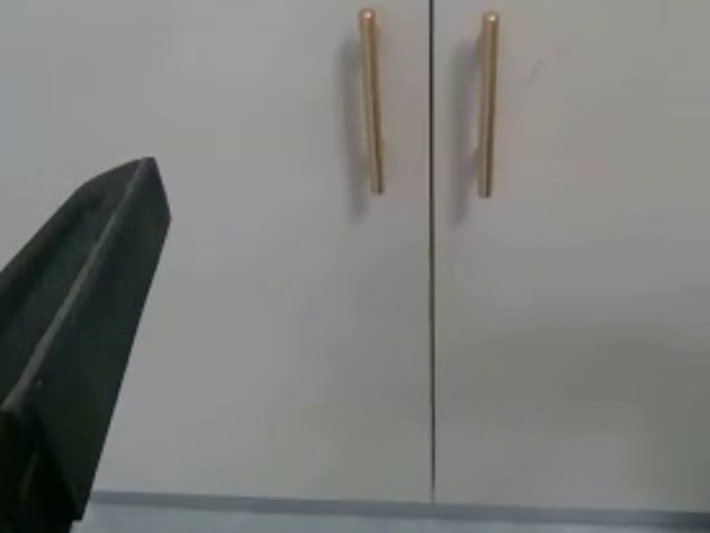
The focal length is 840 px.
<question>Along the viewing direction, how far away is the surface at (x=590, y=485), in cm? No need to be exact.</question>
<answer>around 89 cm</answer>
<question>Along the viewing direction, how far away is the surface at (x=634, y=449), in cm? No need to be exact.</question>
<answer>around 85 cm</answer>
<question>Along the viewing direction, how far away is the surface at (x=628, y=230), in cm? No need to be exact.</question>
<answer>around 66 cm</answer>
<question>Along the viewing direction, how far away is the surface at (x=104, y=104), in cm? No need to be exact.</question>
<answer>around 63 cm</answer>
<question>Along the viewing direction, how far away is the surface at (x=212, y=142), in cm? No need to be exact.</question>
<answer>around 64 cm</answer>
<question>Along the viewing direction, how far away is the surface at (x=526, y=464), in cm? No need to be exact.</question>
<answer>around 88 cm</answer>
